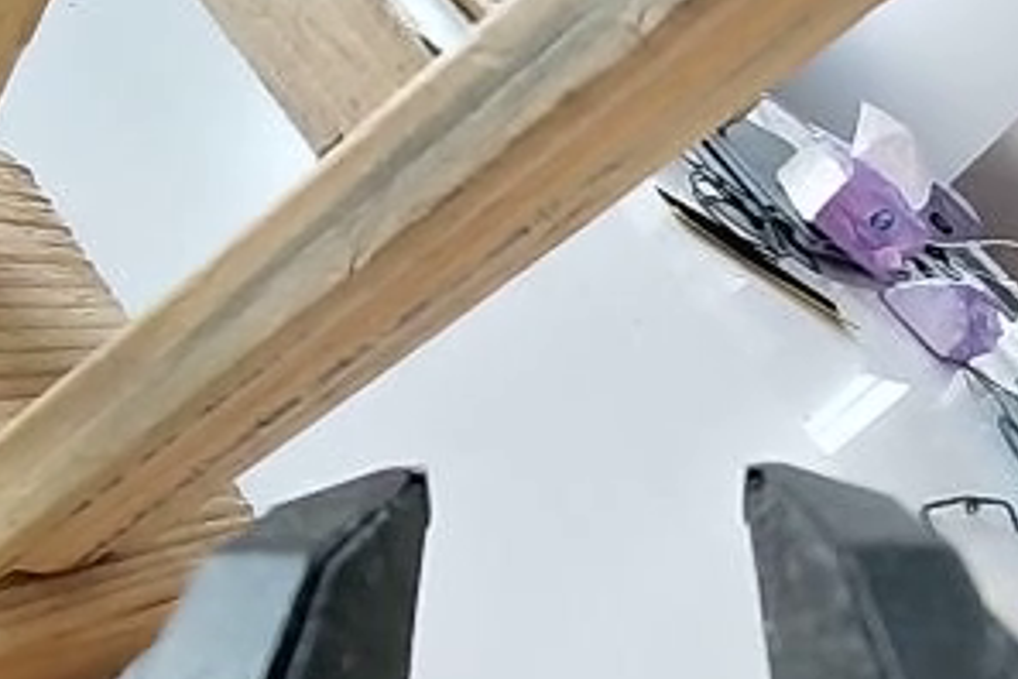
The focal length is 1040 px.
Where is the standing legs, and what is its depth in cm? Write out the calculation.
Location: (546, 32)
Endpoints: (511, 3), (650, 173)
Size in pixels = √((650 − 511)² + (173 − 3)²) = 220 px
Real size ≈ 2.6 cm
Distance from the camera = focal length × real size ÷ size in pixels = 1040 × 2.6 ÷ 220 = 12.3 cm
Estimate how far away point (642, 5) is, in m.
0.121
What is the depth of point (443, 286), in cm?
14.3
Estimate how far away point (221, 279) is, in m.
0.149
